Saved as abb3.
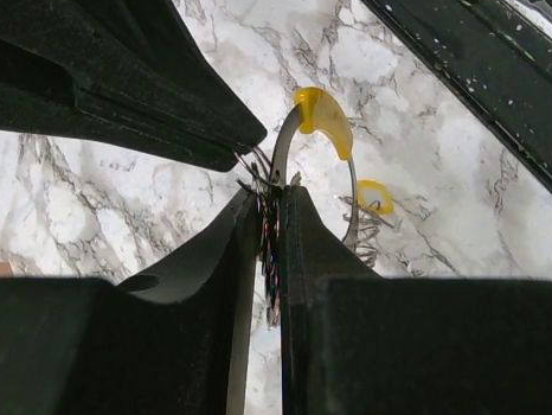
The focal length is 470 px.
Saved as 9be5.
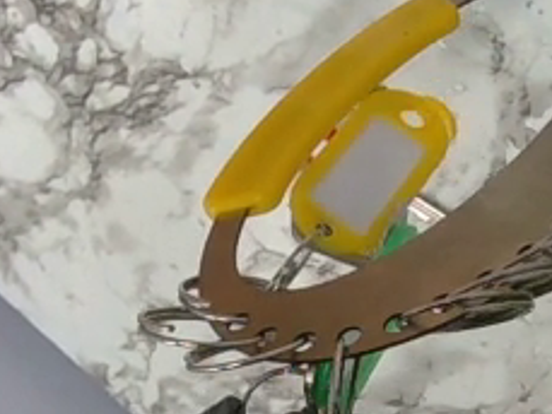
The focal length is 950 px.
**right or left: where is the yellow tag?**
Right

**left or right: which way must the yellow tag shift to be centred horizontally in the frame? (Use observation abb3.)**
Left

